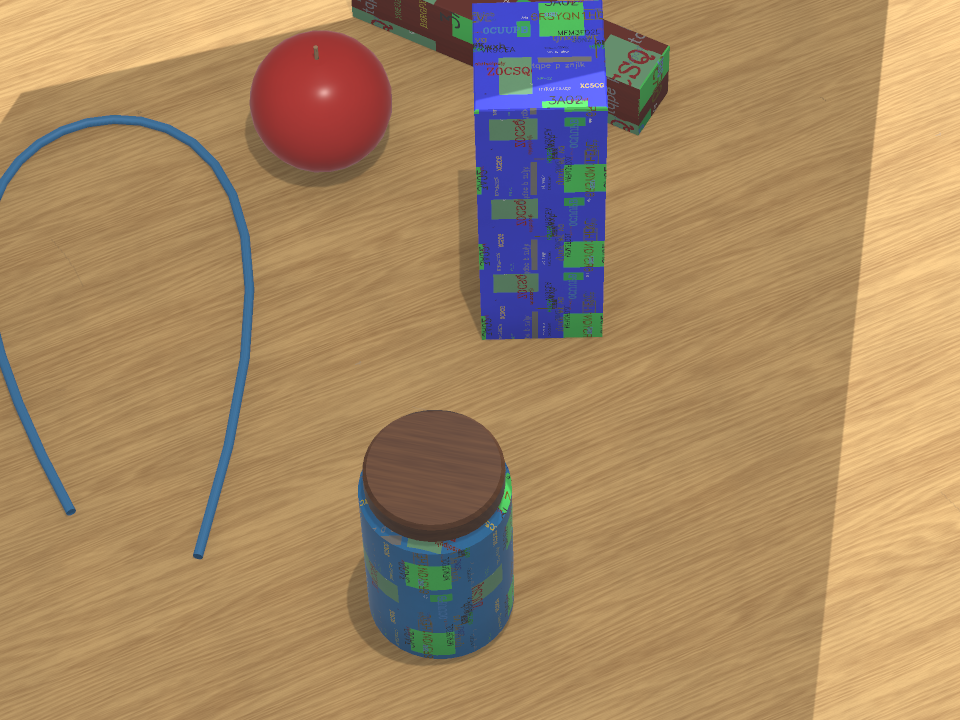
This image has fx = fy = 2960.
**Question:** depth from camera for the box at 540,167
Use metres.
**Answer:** Approx. 1.57 m

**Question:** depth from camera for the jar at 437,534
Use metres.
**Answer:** Approx. 1.48 m

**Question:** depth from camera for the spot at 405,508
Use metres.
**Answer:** Approx. 1.48 m

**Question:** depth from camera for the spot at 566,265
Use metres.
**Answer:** Approx. 1.64 m

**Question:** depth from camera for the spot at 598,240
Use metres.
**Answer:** Approx. 1.63 m

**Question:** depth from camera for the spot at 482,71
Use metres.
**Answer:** Approx. 1.55 m

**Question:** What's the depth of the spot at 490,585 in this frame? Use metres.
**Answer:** Approx. 1.54 m

